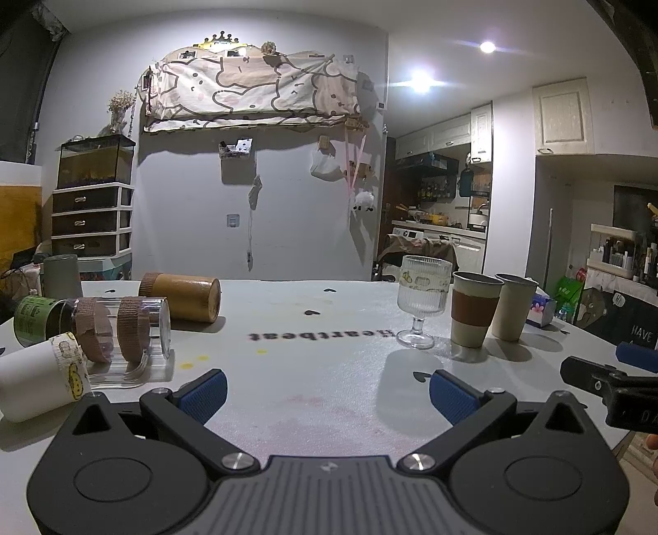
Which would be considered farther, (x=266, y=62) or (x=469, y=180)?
(x=469, y=180)

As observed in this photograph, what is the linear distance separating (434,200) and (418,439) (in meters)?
3.555

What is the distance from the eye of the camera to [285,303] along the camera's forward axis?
58.1 centimetres

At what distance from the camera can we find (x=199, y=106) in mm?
1020

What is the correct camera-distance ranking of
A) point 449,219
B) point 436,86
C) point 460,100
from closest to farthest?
point 436,86
point 460,100
point 449,219

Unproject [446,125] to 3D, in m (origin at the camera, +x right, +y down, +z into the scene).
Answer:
(1.109, -1.635, 2.383)

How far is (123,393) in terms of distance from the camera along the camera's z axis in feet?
0.805

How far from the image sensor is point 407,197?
3585mm

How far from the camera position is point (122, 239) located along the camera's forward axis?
102.4cm

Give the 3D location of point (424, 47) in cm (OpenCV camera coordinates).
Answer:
(55.2, -144.4, 123.8)

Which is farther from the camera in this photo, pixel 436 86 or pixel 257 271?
pixel 436 86

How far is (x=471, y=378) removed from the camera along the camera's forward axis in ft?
1.119

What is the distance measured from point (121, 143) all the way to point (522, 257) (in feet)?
7.321

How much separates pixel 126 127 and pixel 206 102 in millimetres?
391

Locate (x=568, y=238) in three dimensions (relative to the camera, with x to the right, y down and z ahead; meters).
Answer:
(1.750, -0.448, 1.689)

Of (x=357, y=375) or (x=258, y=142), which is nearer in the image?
(x=357, y=375)

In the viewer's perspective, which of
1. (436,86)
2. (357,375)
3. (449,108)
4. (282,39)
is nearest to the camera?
(357,375)

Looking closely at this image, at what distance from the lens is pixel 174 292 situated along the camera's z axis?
0.412m

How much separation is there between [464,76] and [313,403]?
2183 mm

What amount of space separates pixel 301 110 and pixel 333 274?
0.763 meters

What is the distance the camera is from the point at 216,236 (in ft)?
4.099

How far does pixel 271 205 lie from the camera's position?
1271 mm

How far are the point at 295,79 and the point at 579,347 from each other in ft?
4.593
